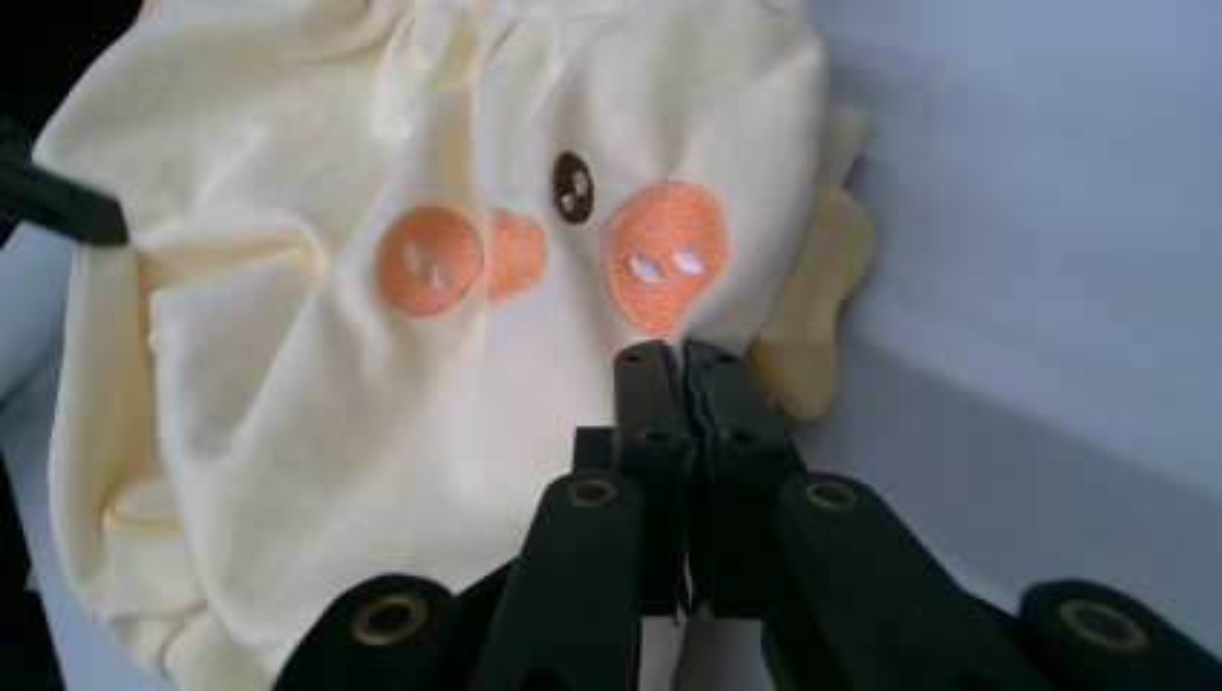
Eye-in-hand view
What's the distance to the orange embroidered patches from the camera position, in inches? In camera coordinates, the orange embroidered patches has a depth of 5 in.
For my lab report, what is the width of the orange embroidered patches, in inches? Edge to edge, the orange embroidered patches spans 1 in.
